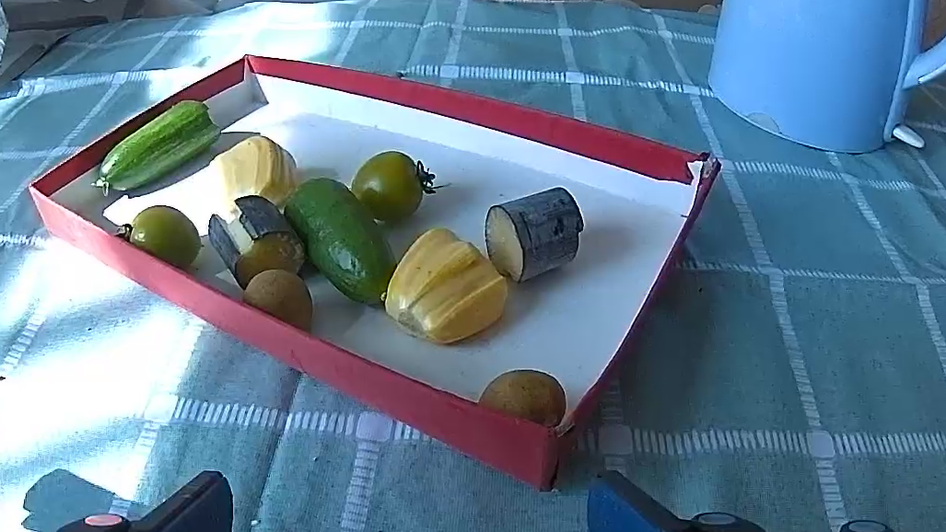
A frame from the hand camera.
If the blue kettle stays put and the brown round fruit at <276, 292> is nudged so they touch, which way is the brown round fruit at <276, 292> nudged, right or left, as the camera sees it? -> right
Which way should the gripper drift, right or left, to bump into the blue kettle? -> right
